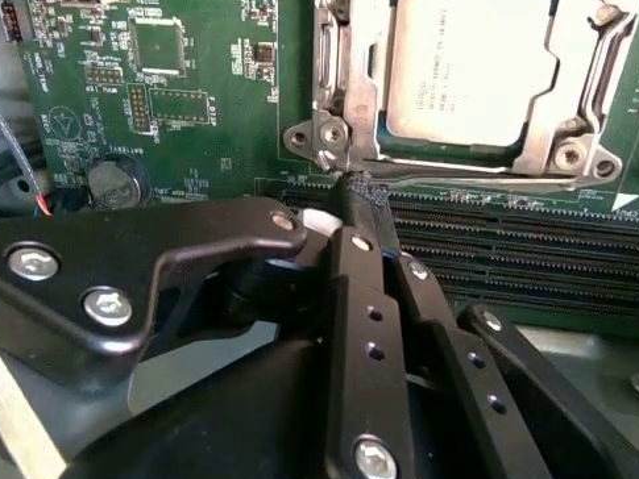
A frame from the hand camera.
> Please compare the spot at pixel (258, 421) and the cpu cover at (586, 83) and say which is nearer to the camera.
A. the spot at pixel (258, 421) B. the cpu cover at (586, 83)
A.
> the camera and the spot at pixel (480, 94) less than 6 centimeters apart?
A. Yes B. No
B.
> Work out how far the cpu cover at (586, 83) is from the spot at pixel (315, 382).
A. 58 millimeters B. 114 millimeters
B.
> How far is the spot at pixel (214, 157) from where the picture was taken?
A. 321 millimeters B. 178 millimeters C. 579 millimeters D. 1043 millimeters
B.
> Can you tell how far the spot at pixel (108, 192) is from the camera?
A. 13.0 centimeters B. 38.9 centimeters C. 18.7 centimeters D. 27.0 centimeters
C.
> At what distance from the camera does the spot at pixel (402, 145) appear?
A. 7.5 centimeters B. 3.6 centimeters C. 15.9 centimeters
C.
